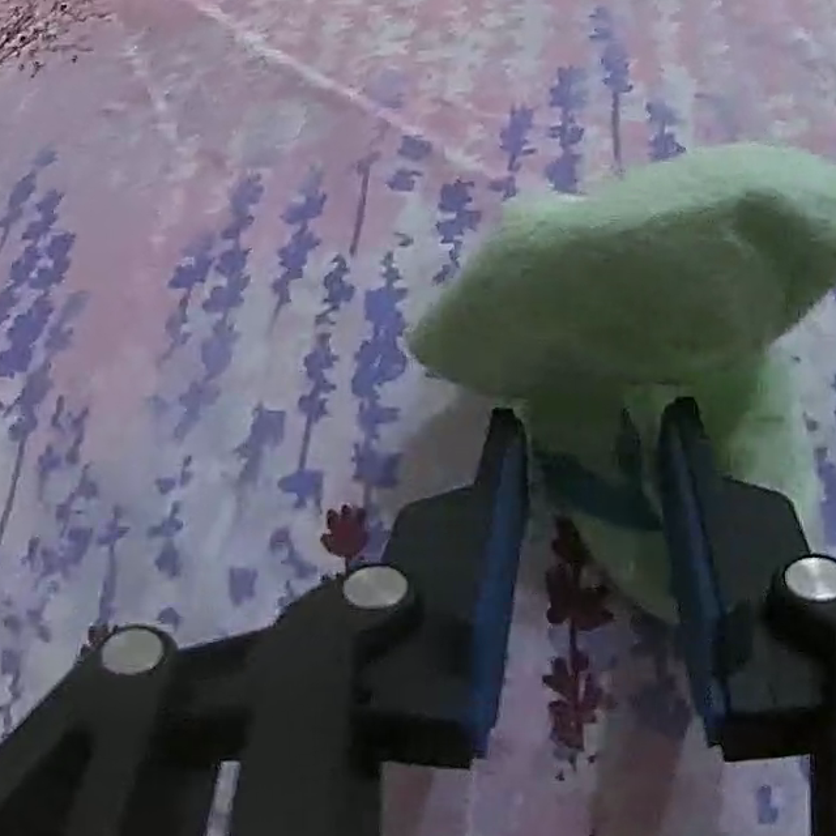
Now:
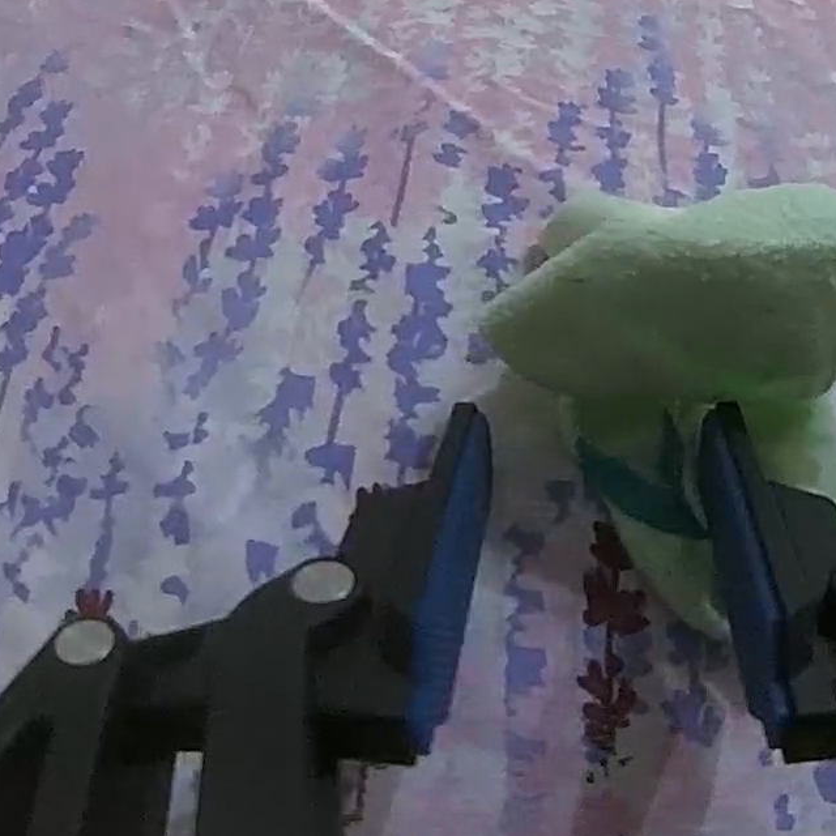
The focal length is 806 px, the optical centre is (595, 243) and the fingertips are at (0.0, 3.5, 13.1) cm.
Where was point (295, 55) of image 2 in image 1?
[257, 109]
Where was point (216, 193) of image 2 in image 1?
[191, 252]
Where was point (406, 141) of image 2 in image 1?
[362, 173]
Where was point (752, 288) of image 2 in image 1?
[647, 261]
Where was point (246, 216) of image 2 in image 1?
[218, 269]
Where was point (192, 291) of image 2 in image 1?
[174, 346]
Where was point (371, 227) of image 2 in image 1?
[332, 261]
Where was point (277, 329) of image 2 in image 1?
[250, 370]
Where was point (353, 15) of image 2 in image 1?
[311, 59]
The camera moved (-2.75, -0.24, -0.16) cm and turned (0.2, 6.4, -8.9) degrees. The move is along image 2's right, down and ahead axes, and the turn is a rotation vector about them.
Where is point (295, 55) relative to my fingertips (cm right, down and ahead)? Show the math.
Match in image 1: (257, 109)
Lens distortion: significant, but it mostly cancels in the depth
Without the rotation = (257, 109) rotated by (-0.2, -6.4, 8.9) degrees = (173, 44)
Parallax in x = 173 - 295 = -122 px
Pixels from centre = 173 - 595 = -422 px
Depth = (focal length * move right - pixels from centre * move ahead) / parallax = (806 * (-2.75) - (-422) * (-0.16)) / (-122) = (-2216.5 - 67.52) / (-122) = -2284.02 / (-122) = 18.7 cm
Right of the camera: about -7.5 cm
Down from the camera: about -4.7 cm
From the fingertips = (right, down, depth) - fingertips = (-7.5, -4.7, 18.7) - (0.0, 3.5, 13.1) = (-7.5, -8.2, 5.6) cm
Between the fingers? no
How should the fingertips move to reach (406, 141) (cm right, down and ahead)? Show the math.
Match in image 1: (362, 173)
Lens distortion: small
Without the rotation = (362, 173) rotated by (-0.2, -6.4, 8.9) degrees = (275, 129)
Parallax in x = 275 - 406 = -131 px
Pixels from centre = 275 - 595 = -320 px
Depth = (focal length * move right - pixels from centre * move ahead) / parallax = (806 * (-2.75) - (-320) * (-0.16)) / (-131) = (-2216.5 - 51.2) / (-131) = -2267.7 / (-131) = 17.3 cm
Right of the camera = (x - centre x) * depth / focal length = (406 - 595) * 17.3 / 806 = -4.1 cm
Down from the camera = (y - centre y) * depth / focal length = (141 - 243) * 17.3 / 806 = -2.2 cm
From the fingertips = (right, down, depth) - fingertips = (-4.1, -2.2, 17.3) - (0.0, 3.5, 13.1) = (-4.1, -5.7, 4.2) cm
Between the fingers? no
